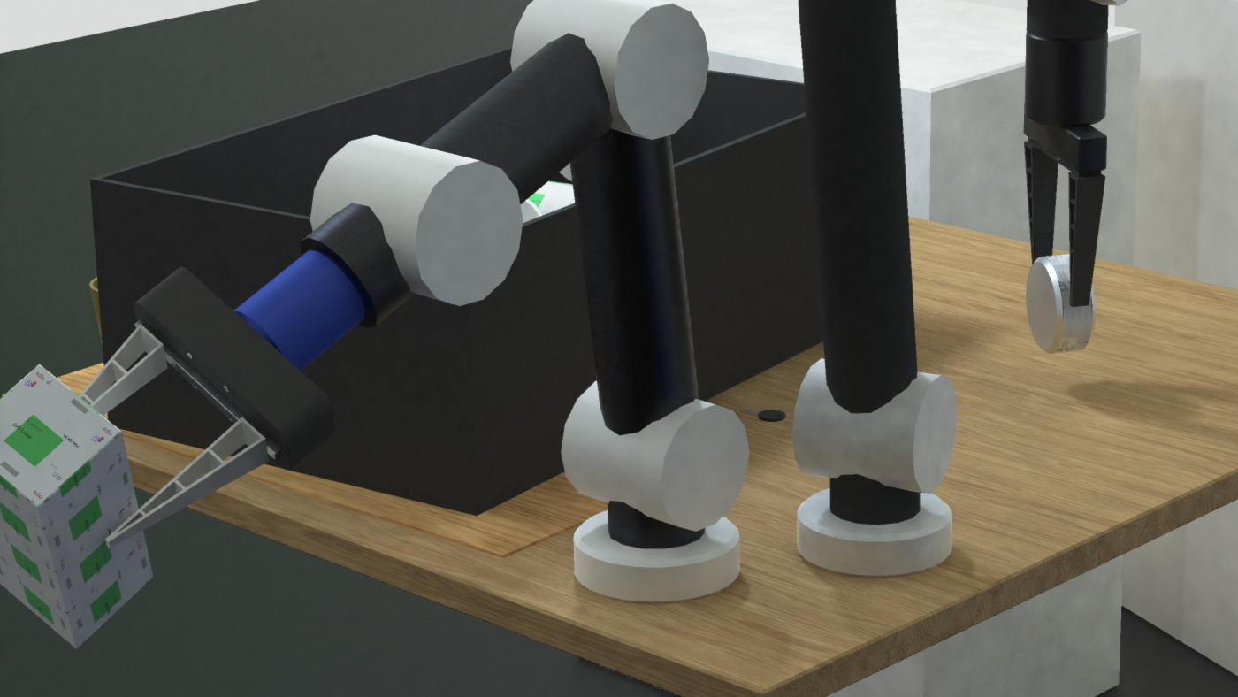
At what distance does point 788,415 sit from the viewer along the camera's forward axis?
8.729 feet

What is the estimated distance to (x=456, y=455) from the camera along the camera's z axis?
243.5 centimetres

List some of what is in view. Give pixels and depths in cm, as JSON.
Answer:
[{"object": "box", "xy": [65, 509], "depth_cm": 183.1}]

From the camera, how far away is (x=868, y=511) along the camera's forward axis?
231.5 centimetres

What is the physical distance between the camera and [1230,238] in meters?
3.900

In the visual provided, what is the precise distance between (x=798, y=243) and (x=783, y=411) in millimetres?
186

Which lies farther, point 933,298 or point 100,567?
point 933,298

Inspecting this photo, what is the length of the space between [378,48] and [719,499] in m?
5.558

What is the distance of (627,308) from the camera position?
2.209m

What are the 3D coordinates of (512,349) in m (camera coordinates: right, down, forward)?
(-0.084, 0.001, 2.442)

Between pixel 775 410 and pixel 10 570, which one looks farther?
pixel 775 410

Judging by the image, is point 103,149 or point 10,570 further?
point 103,149

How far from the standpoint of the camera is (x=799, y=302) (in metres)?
2.799

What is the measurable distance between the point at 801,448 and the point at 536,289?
10.85 inches

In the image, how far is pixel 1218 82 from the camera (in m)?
3.872

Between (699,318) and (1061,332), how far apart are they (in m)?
0.311

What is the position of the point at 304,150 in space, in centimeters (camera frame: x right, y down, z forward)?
(-28.5, -17.9, 280.5)

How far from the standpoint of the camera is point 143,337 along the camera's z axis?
196.8 centimetres
